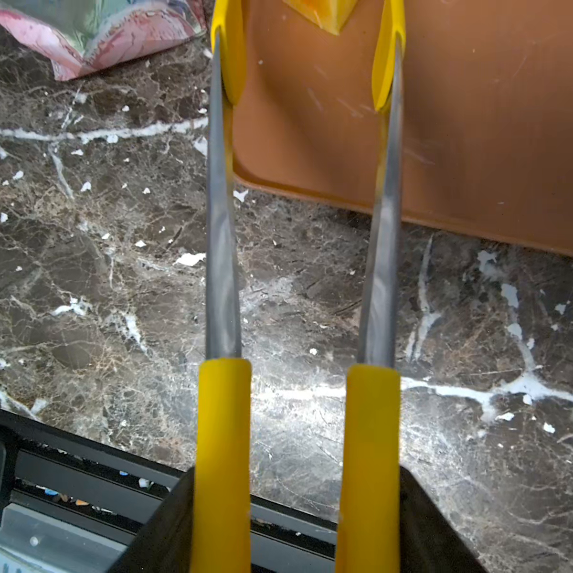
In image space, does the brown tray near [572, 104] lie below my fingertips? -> No.
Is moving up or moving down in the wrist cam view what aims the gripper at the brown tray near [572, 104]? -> Camera frame says up.
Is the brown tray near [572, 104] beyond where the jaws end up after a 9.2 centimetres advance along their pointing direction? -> yes
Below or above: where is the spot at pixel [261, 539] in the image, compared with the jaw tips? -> The spot at pixel [261, 539] appears below the jaw tips in the image.
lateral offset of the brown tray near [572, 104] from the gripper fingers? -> Just about 15.4 centimetres right.
